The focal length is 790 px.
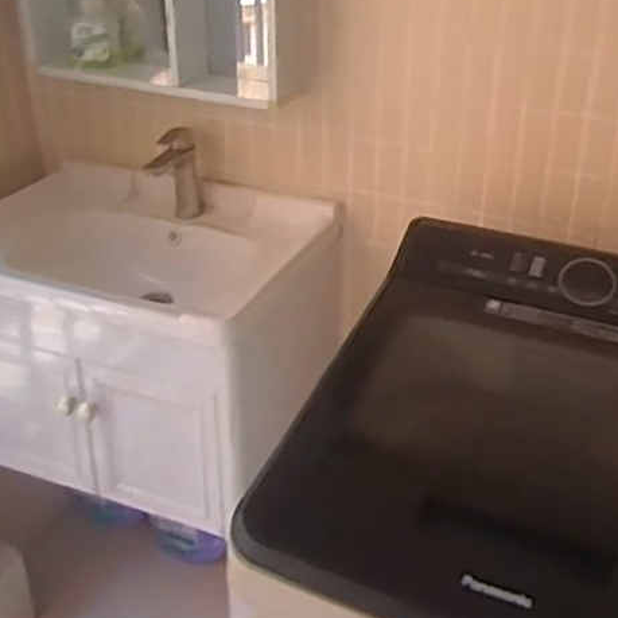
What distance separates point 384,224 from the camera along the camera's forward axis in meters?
1.427

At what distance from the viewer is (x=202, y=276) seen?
151.9 cm

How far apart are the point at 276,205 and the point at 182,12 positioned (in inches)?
15.18

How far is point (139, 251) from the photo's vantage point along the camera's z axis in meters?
1.530

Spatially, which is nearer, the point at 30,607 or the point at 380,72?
the point at 380,72

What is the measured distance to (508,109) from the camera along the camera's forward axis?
1222mm

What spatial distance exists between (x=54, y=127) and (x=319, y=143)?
2.053 feet

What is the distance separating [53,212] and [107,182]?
0.374 feet

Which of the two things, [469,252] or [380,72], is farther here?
[380,72]

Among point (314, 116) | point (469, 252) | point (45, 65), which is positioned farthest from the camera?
point (45, 65)

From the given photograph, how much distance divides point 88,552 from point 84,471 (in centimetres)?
49.3

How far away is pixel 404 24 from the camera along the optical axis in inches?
47.85

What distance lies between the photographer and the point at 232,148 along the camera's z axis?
1.475 m

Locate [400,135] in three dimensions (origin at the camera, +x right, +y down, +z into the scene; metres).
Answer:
(0.159, -0.302, 1.329)

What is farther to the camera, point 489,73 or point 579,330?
point 489,73

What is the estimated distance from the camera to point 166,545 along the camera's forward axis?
6.321ft

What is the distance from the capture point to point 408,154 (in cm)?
133.9

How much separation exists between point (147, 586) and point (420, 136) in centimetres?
120.4

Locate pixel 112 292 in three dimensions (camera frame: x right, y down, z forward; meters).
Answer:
(-0.362, -0.037, 1.526)

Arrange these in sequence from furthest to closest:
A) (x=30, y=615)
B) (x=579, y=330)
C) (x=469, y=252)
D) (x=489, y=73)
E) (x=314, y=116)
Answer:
(x=30, y=615) > (x=314, y=116) > (x=489, y=73) > (x=469, y=252) > (x=579, y=330)

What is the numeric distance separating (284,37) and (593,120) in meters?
0.526

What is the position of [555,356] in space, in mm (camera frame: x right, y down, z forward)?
(318, 59, 1000)

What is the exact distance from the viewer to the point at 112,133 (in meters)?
1.581
